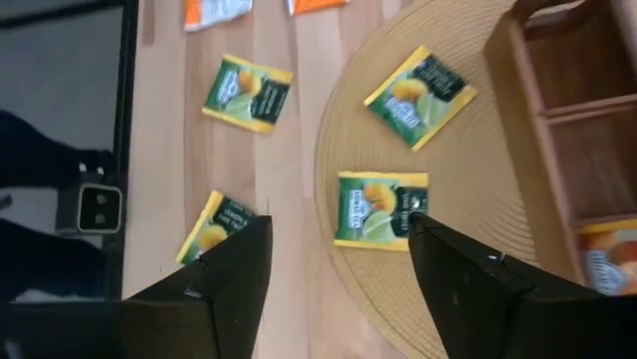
Operator: After swapping the green tea sachet at 423,94 with the yellow-green tea sachet at 251,88, is the yellow-green tea sachet at 251,88 on the left or right side of the green tea sachet at 423,94, as seen by the camera?
Robot: right
Operator: During a right-to-left gripper sweep in the camera's view, is the yellow-green tea sachet at 251,88 reached after or before the gripper's present spot?
Robot: after
Operator: From the camera's view, which way would the green tea sachet at 423,94 have to be slid to move it toward the gripper, left or right?
Robot: left
